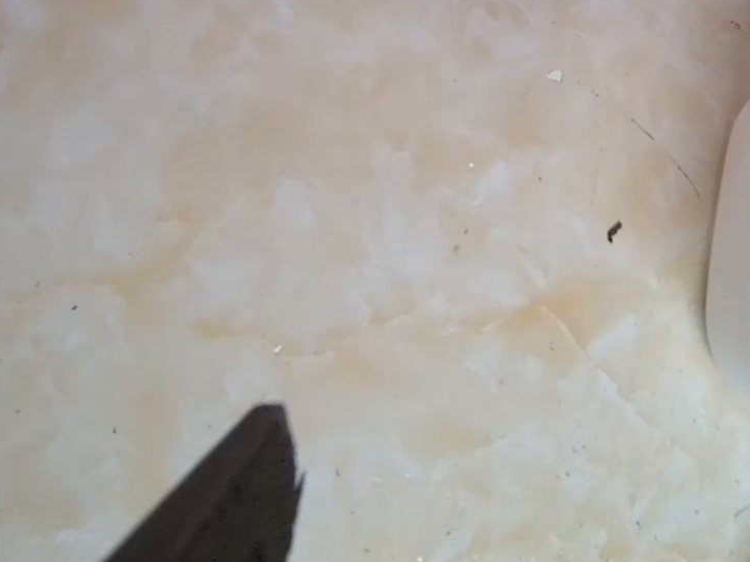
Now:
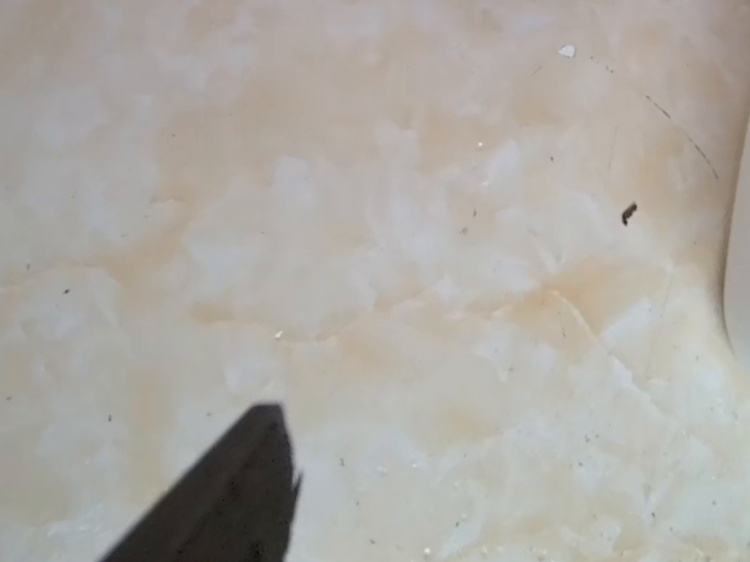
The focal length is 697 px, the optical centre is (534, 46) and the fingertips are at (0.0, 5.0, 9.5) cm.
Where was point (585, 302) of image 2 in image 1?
[572, 317]
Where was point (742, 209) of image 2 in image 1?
[722, 227]
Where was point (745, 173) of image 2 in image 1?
[725, 193]
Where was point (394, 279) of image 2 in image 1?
[389, 296]
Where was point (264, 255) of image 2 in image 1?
[264, 272]
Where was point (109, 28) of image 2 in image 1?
[117, 55]
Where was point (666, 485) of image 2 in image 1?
[650, 495]
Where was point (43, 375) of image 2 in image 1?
[51, 389]
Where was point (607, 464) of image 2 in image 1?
[593, 474]
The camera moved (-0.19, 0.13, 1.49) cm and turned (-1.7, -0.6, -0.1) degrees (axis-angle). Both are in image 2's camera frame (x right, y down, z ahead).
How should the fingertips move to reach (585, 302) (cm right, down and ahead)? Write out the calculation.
In image 1: (572, 317)
Lens distortion: small
With the camera's turn undone = (572, 317) rotated by (1.7, 0.6, 0.1) degrees = (578, 294)
Disparity in y = 294 − 302 = -8 px, too small to triangulate
Depth ≈ 28.8 cm
Right of the camera ≈ 2.1 cm
Down from the camera ≈ 9.9 cm
From the fingertips = (right, down, depth) − fingertips = (2.1, 9.9, 28.8) − (0.0, 5.0, 9.5) = (2.1, 4.9, 19.3) cm
Is that point where the fingertips would close? no
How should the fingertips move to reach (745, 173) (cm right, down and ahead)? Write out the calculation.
In image 1: (725, 193)
Lens distortion: small
With the camera's turn undone = (725, 193) rotated by (1.7, 0.6, 0.1) degrees = (731, 172)
Disparity in x = 731 − 745 = -14 px
Pixels from centre = 731 − 534 = 197 px
Depth = (focal length × move right − pixels from centre × move ahead) / disparity = (697 × (-0.19) − 197 × 1.49) / (-14) = (-132.43 − 293.53) / (-14) = -425.96 / (-14) = 30.4 cm
Right of the camera ≈ 9.2 cm
Down from the camera ≈ 5.2 cm
From the fingertips = (right, down, depth) − fingertips = (9.2, 5.2, 30.4) − (0.0, 5.0, 9.5) = (9.2, 0.2, 20.9) cm
Is that point where the fingertips would close? no
